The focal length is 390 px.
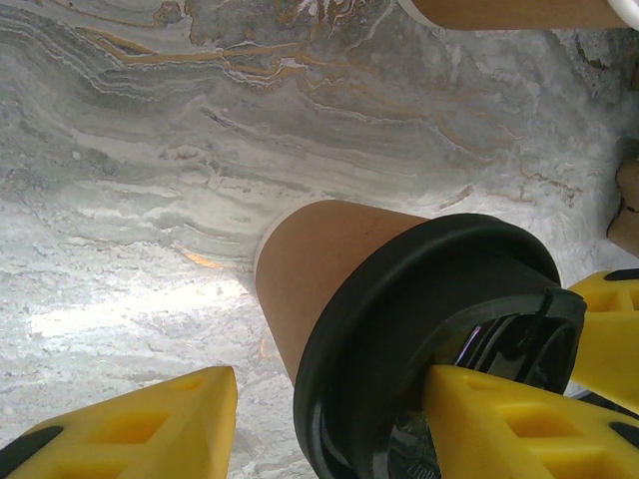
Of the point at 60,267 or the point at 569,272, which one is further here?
the point at 569,272

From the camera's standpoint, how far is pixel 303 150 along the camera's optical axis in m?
0.167

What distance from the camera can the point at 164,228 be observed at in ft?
0.497

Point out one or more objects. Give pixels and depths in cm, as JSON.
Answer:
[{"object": "grey marbled worktop", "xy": [151, 150], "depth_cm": 14.1}, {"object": "small brown paper cup", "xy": [319, 259], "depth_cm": 11.7}]

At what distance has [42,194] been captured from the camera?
131mm

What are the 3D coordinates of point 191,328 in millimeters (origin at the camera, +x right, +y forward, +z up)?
(-58, 170, -39)

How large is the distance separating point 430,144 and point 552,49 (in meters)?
0.093

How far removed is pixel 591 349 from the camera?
131 millimetres

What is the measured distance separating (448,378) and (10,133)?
0.145 m

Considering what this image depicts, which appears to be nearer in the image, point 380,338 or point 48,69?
point 380,338

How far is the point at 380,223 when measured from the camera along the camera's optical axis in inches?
4.52

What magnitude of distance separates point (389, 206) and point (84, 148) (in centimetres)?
13.2

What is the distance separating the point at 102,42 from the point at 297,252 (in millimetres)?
93

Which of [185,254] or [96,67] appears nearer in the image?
[96,67]

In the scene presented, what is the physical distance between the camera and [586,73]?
0.230 meters

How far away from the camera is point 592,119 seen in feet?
0.806

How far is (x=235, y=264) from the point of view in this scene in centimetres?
17.0

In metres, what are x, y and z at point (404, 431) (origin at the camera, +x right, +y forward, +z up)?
(0.019, 0.091, -0.045)
